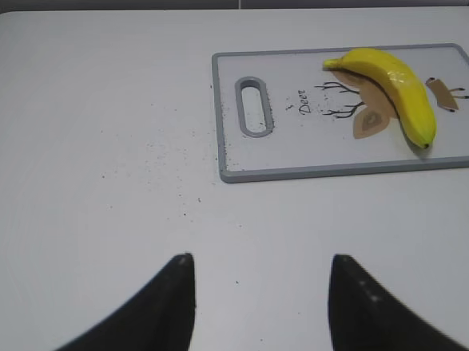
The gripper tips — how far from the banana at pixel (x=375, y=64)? 43.0 cm
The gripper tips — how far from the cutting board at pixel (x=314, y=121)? 37.1 cm
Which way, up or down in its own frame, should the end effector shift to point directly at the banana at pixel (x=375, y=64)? up
